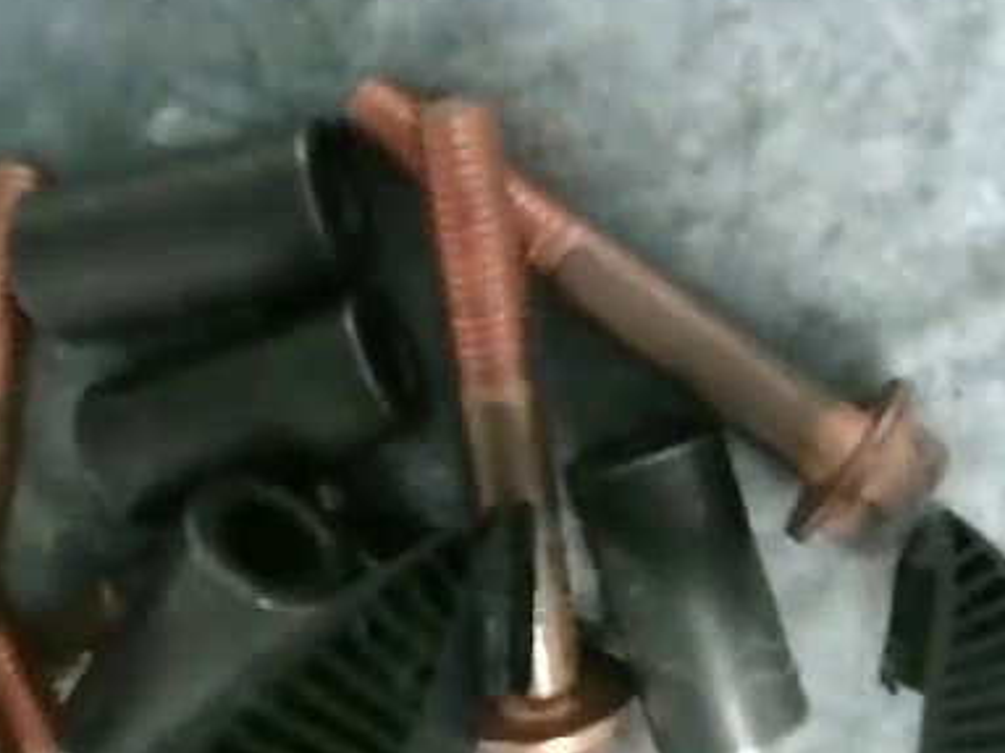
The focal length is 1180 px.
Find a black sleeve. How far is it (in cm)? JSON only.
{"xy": [688, 591], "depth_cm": 12.4}
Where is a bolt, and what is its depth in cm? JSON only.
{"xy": [492, 394], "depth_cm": 12.6}
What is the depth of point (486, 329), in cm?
12.6
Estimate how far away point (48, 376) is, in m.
0.140
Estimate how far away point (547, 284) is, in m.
0.132
